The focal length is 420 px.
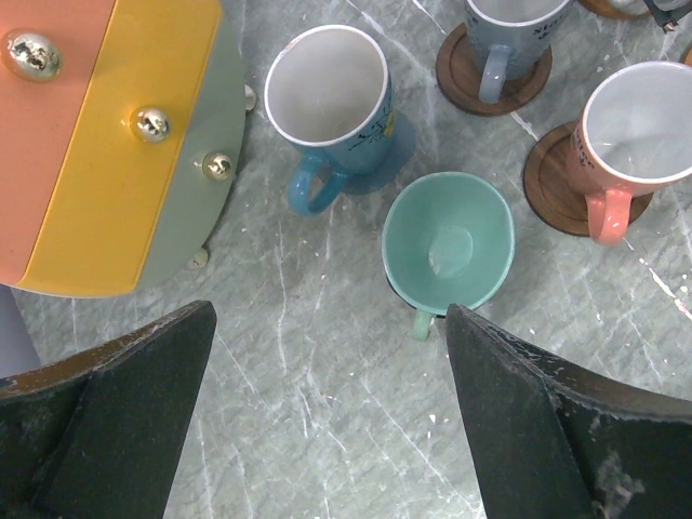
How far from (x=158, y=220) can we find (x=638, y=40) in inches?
15.14

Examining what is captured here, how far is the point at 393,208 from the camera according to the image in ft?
0.953

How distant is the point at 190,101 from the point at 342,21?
0.179m

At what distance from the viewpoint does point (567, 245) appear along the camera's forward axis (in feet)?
1.043

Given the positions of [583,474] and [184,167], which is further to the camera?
[184,167]

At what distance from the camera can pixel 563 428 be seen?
74 mm

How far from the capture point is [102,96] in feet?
0.764

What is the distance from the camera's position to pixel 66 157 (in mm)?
224

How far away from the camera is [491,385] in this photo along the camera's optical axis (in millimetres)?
109

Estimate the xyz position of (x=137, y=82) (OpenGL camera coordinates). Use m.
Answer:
(-0.124, 0.108, -0.251)

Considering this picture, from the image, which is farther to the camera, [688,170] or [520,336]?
[520,336]

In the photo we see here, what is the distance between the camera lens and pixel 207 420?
0.376 m

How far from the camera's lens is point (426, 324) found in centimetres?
28.4

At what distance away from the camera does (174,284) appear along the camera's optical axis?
400mm

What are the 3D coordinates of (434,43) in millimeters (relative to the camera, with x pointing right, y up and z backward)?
(77, 189, -363)

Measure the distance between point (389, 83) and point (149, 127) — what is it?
0.490 feet

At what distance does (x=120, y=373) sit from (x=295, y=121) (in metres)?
0.238

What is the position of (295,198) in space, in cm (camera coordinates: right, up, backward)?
(-3.3, 4.2, -28.1)

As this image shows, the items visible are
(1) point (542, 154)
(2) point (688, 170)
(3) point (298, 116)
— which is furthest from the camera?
(1) point (542, 154)

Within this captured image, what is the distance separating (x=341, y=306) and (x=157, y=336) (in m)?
0.251

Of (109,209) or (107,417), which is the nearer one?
(107,417)

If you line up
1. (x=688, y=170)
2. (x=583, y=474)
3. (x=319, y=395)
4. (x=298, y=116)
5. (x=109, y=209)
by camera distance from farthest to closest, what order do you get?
(x=319, y=395) → (x=298, y=116) → (x=109, y=209) → (x=688, y=170) → (x=583, y=474)

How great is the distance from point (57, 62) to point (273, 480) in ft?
1.076
